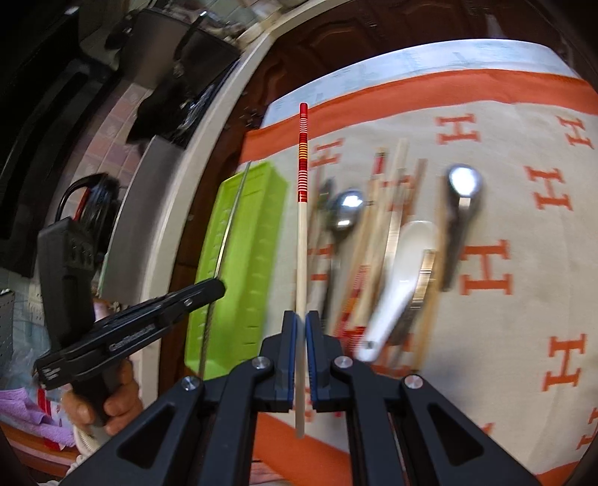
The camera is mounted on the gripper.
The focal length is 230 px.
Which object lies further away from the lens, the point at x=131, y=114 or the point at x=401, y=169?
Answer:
The point at x=131, y=114 is farther.
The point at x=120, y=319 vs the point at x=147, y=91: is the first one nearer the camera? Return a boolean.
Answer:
true
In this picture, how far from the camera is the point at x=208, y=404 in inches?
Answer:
The depth is 2.4 in.
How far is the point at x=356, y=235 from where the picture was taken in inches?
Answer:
Looks like 8.9 in.
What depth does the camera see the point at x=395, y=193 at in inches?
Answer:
The camera is 8.2 in from the point at x=395, y=193.
